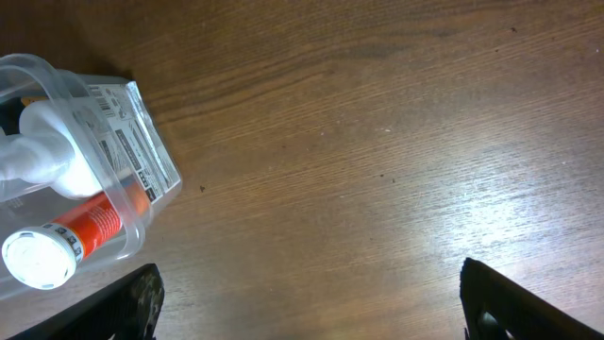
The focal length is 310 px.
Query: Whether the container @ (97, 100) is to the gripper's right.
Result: no
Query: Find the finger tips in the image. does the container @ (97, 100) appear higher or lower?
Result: Higher.
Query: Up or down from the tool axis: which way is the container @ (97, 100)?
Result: Up.
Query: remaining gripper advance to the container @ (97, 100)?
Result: 13.0 cm.
